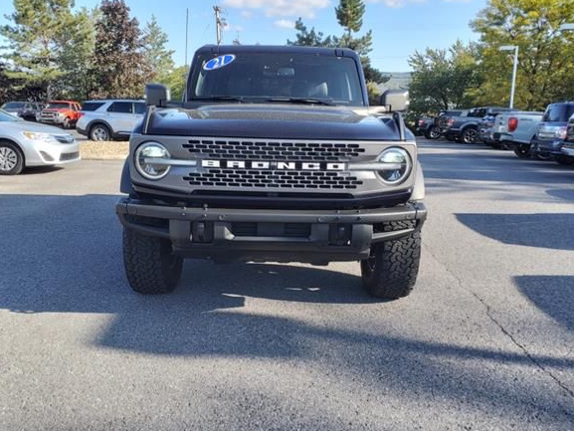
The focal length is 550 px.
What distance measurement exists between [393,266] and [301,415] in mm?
1530

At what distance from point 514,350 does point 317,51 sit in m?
3.09

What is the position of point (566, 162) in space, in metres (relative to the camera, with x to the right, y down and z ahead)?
(7.50, -1.42, 14.95)

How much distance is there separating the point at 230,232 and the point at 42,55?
177ft

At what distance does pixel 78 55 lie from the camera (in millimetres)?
51200

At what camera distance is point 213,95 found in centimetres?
482

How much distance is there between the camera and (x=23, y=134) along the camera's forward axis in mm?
11062

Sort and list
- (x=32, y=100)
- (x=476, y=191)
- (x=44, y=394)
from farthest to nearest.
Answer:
(x=32, y=100), (x=476, y=191), (x=44, y=394)

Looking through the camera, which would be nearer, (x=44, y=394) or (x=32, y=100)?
(x=44, y=394)

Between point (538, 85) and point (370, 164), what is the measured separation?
1356 inches

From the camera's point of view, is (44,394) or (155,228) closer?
(44,394)

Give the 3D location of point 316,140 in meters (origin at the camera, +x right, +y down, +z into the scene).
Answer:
(0.18, -0.45, 3.34)

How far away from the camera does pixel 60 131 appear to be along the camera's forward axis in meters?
11.9

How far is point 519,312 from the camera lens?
13.3 ft

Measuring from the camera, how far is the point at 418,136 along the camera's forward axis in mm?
35471

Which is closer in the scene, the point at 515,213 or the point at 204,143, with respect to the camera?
the point at 204,143

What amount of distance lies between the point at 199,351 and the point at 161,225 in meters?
0.82

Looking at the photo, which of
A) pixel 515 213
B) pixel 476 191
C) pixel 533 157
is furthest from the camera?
pixel 533 157

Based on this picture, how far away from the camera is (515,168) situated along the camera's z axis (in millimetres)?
14366

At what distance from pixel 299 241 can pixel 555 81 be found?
34570 mm

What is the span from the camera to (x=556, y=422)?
2.61m

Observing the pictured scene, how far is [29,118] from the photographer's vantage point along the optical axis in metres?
40.2

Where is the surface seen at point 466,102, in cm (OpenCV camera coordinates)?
(1483, -939, 4601)
